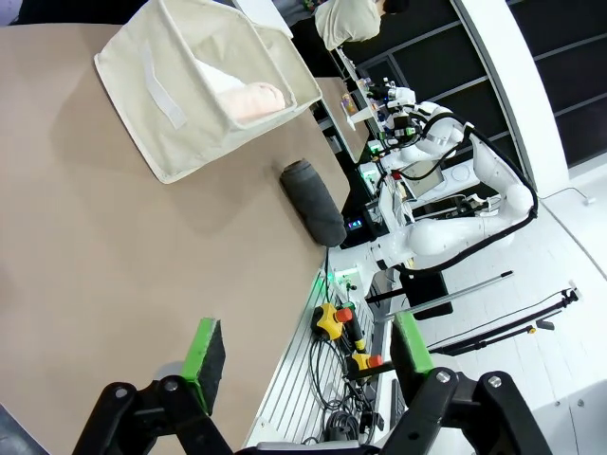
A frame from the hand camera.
Hey, how wide's the grey towel located at x=316, y=202, in cm?
My estimate is 8.5 centimeters.
The basket located at x=193, y=84 and the grey towel located at x=316, y=202: which is further from the camera?
The grey towel is the more distant one.
How long is the grey towel located at x=316, y=202 please, in cm?
21.0 centimeters end to end.
